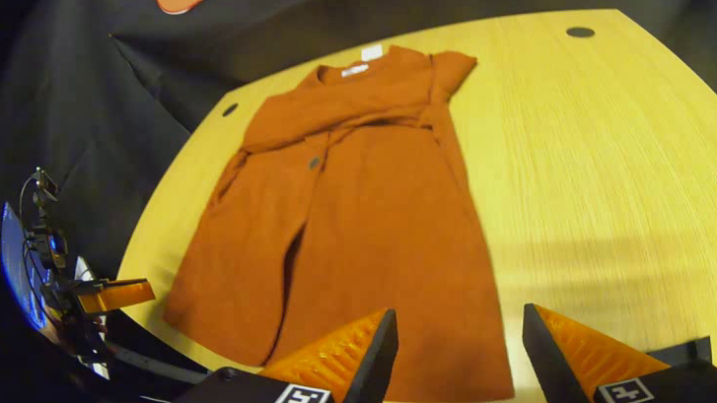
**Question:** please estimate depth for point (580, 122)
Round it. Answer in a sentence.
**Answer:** Point (580, 122) sits about 11 inches away.

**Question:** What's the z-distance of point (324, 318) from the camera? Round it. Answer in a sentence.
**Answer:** It's roughly 11 inches from the lens.

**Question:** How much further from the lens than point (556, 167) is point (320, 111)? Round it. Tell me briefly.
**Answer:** Roughly 9 inches.

